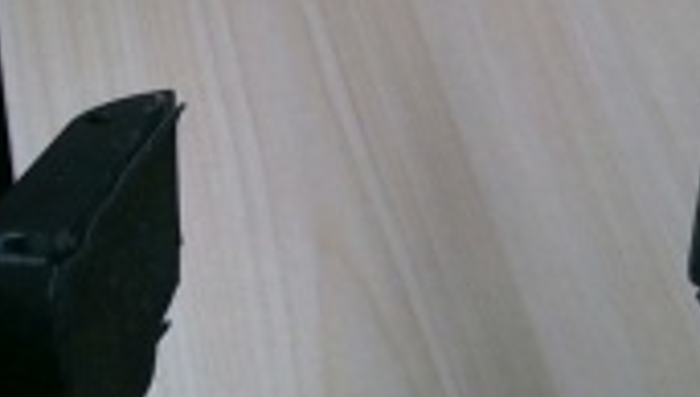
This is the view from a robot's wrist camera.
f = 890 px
Depth-wise, which is further back, pixel (133, 157) or pixel (350, 10)? Answer: That would be pixel (350, 10).
Determine whether pixel (280, 345) is positioned at a distance of less than 10 cm from the camera. Yes or no? Answer: no
Estimate depth: pixel (198, 341). Answer: Close to 20.1 cm.
